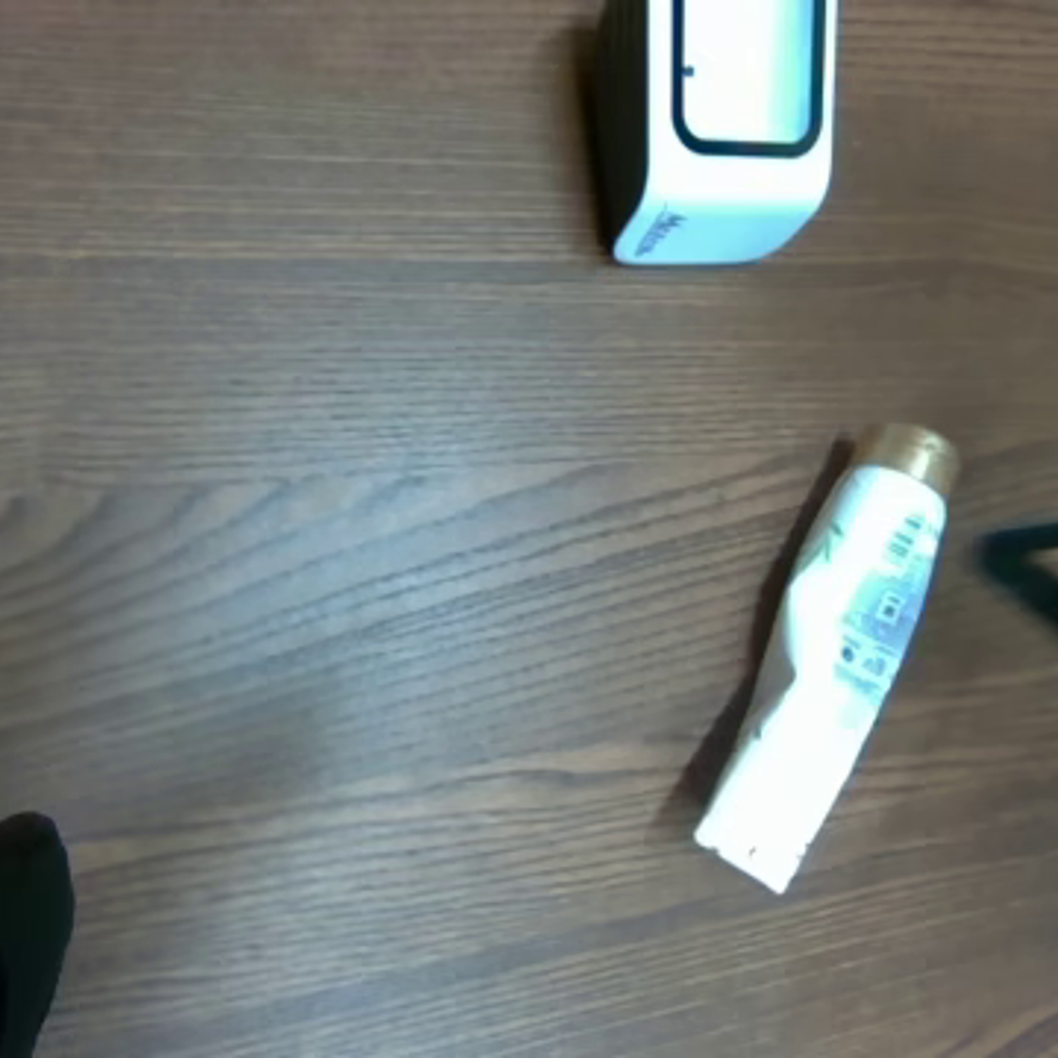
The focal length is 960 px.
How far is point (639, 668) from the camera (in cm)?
41.4
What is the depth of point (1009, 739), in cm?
48.3
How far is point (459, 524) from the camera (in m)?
0.392
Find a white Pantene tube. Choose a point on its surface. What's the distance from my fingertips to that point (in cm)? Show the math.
Where the fingertips would meet: at (546, 869), depth ≈ 9.5 cm
White Pantene tube: at (865, 562), depth ≈ 41.8 cm
Ahead = object depth - fingertip depth = 41.8 - 9.5 = 32.3 cm
Right of the fingertips ≈ 13.6 cm
Down from the fingertips ≈ -2.0 cm
Straight-line distance = √(ahead² + right² + down²) = √(32.3² + 13.6² + (-2.0)²) = 35.1 cm
